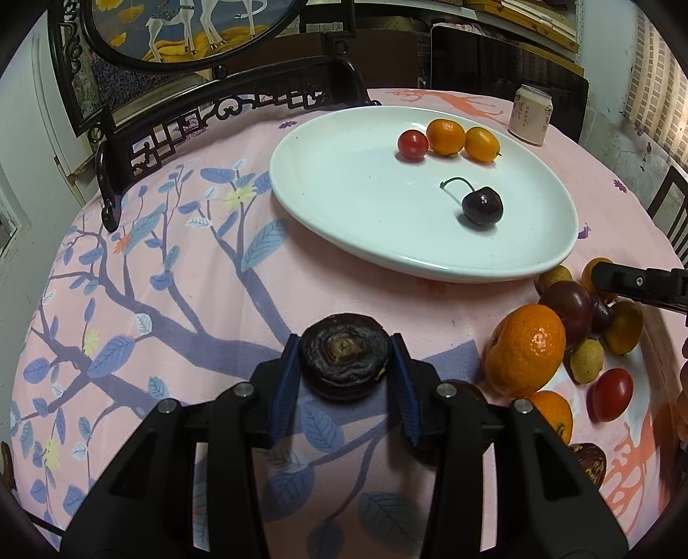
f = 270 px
Input: How far is the surface at x=259, y=198 from the surface at x=318, y=424? Answer in a sentence.
Output: That's roughly 6.9 in.
Input: How far is the surface at x=389, y=320 from the surface at x=188, y=290? Answer in a sentence.
Output: That's roughly 5.1 in.
Input: How far is the surface at x=544, y=258 from the surface at x=551, y=185? Answer in a sentence.
Output: That's roughly 4.5 in.
Input: Judge whether the surface at x=496, y=79 lies more than 30 in away from the camera. Yes or no?
Output: Yes
Input: Depth estimate for the surface at x=259, y=198, please. Tell me briefly.
Output: Around 8.1 in.
